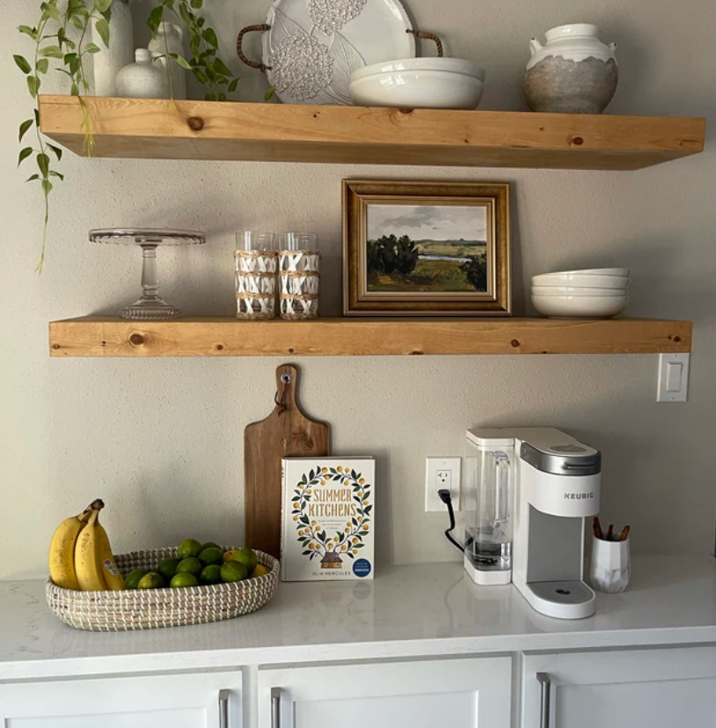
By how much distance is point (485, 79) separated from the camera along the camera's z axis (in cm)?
169

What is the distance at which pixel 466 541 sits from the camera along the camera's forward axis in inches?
67.9

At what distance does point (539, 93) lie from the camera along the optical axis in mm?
1525

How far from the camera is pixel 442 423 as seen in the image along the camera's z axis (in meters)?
1.75

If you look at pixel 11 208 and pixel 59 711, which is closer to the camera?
pixel 59 711

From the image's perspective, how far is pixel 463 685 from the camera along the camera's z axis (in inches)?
55.6

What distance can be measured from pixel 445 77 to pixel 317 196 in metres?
0.40

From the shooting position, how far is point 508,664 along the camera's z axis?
1417mm

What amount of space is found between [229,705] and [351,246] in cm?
95

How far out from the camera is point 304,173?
5.45ft

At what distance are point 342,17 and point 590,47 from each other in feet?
1.73

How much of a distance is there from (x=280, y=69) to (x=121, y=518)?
3.43 ft

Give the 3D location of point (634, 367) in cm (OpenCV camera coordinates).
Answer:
(67, 1, 181)

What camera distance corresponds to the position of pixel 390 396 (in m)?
1.73

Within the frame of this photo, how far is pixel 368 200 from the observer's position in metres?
1.67

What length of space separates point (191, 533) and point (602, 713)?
938 millimetres

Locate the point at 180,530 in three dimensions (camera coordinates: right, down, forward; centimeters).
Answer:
(-40, 38, 171)

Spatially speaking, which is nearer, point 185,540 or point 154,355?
point 154,355

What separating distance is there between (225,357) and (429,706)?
32.7 inches

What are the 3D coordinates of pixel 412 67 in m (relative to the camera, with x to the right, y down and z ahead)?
(0.10, -0.55, 1.39)

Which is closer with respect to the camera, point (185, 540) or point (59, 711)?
point (59, 711)
